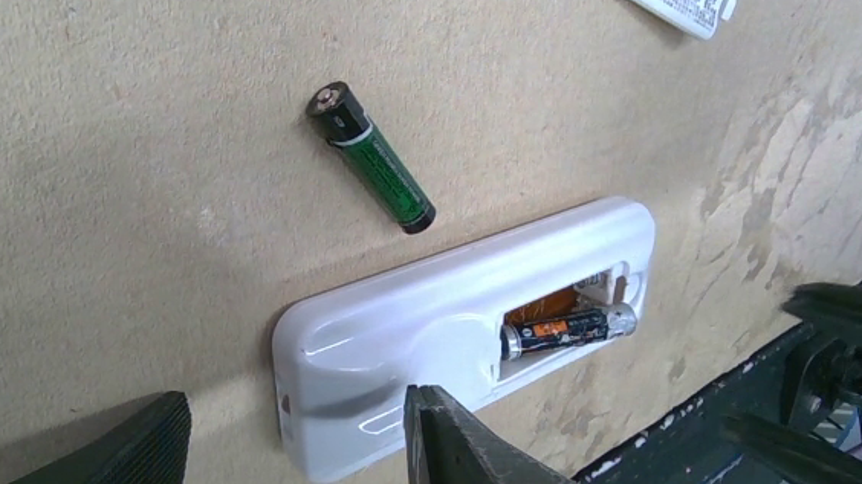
- How far ahead of your fingertips is the gripped battery near [337, 113], counting only the way the gripper faces, in metres?
- The approach depth from the fingertips to the gripped battery near [337, 113] is about 0.037 m.
- lateral delta fingertips to the gripped battery near [337, 113]
Measure in metres.
- The horizontal offset in the image from the tool tip to the gripped battery near [337, 113] is 0.007 m right.
